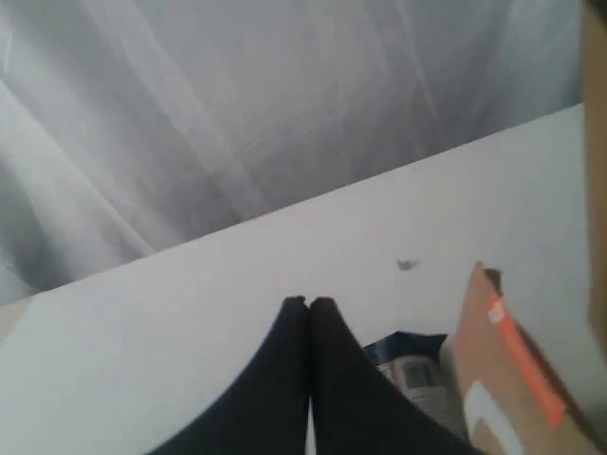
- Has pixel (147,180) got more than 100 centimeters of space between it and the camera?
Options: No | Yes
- No
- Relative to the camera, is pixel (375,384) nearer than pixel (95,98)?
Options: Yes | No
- Yes
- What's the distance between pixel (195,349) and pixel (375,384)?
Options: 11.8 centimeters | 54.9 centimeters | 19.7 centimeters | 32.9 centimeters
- 54.9 centimeters
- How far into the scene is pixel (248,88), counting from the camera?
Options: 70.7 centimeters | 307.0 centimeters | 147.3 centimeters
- 70.7 centimeters
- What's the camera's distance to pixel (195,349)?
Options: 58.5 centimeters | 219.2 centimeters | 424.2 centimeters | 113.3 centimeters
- 58.5 centimeters
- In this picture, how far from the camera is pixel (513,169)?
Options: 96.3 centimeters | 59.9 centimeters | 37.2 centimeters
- 59.9 centimeters
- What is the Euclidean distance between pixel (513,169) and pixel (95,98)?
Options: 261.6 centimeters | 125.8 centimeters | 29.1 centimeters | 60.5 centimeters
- 60.5 centimeters
